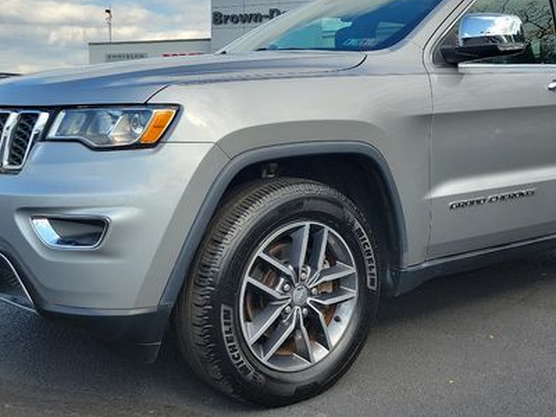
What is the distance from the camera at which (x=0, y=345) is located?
3.78 metres

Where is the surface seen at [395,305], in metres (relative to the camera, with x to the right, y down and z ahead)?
(0.69, 0.57, 4.50)

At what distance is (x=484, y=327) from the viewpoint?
406cm

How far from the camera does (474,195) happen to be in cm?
352

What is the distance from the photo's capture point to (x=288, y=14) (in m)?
4.52

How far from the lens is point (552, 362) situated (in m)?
3.55

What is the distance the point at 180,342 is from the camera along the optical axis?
288 cm

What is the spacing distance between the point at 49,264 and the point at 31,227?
149 millimetres

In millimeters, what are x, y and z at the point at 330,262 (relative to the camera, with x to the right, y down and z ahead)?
(216, 221, 3178)

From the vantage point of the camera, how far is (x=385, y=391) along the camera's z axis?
3217 mm

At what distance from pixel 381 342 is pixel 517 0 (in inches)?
75.3

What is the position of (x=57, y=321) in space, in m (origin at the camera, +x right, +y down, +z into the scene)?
(-0.76, 0.39, 2.71)

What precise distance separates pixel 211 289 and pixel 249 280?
0.64 ft

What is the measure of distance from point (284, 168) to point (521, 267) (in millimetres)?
2898

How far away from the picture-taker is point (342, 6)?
4.14 metres

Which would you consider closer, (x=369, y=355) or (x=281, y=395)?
(x=281, y=395)

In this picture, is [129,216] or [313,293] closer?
[129,216]

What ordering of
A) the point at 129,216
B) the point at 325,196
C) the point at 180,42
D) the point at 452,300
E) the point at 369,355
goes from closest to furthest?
the point at 129,216
the point at 325,196
the point at 369,355
the point at 452,300
the point at 180,42

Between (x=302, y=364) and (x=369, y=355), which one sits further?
(x=369, y=355)

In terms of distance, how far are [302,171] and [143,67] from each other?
78 centimetres

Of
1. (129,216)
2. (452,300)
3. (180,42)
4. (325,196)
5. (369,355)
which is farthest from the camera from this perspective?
(180,42)

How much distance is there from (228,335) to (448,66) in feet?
5.19

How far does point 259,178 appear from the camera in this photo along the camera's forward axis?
301 cm
